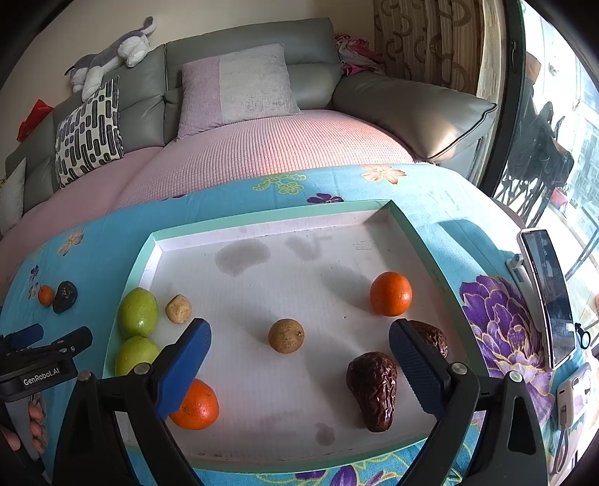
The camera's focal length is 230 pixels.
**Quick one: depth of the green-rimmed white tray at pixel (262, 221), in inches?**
That's 9.6 in.

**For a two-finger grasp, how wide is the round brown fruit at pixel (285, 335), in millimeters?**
Roughly 26 mm.

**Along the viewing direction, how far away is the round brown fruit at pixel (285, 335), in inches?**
Roughly 5.9 in.

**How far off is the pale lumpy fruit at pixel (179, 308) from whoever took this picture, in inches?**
The camera is 6.8 in from the pale lumpy fruit at pixel (179, 308).

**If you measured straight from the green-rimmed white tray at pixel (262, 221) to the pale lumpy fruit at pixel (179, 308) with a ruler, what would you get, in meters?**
Straight line: 0.127 m.

